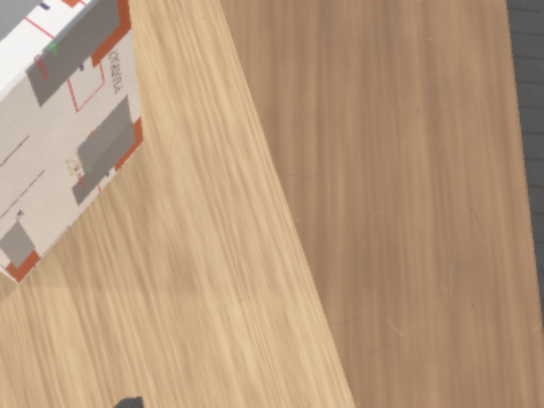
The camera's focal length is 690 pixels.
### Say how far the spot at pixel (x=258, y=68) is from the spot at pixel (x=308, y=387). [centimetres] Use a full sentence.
The real-world distance between the spot at pixel (x=258, y=68) and the spot at pixel (x=308, y=387) is approximately 10.4 cm.

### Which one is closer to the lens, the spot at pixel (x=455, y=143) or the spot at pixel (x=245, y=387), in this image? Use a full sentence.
Weighing the spot at pixel (x=455, y=143) against the spot at pixel (x=245, y=387) for camera distance, the nearer is the spot at pixel (x=245, y=387).

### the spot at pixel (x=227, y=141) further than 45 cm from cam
no

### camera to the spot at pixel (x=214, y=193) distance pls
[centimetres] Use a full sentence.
The spot at pixel (x=214, y=193) appears at a camera distance of 21.2 cm.

